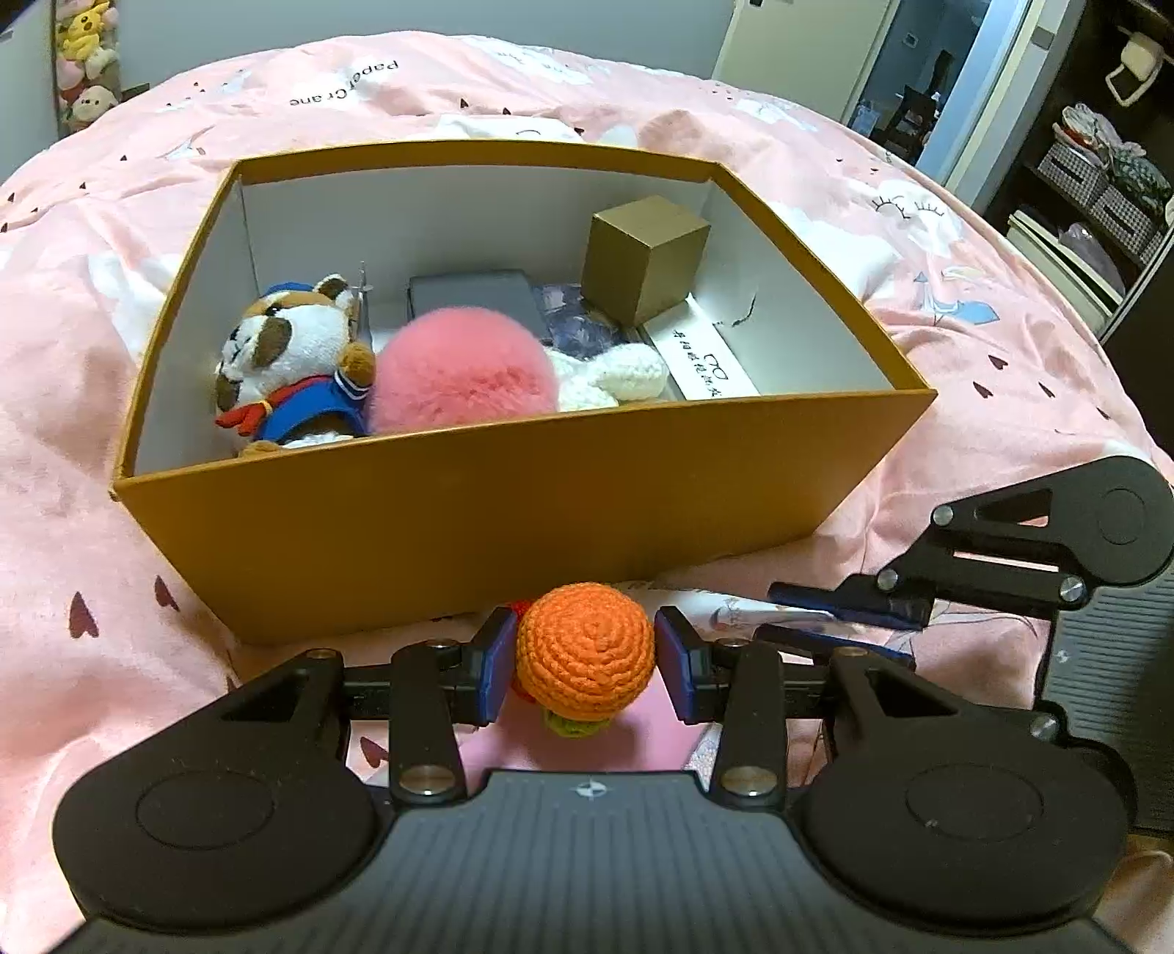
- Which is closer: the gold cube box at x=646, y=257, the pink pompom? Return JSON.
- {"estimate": "pink pompom"}
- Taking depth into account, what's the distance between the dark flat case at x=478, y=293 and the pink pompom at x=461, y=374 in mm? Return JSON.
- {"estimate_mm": 140}
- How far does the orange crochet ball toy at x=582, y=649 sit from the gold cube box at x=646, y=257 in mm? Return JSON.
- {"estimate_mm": 213}
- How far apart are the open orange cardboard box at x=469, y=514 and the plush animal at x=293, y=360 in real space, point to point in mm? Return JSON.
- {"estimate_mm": 87}
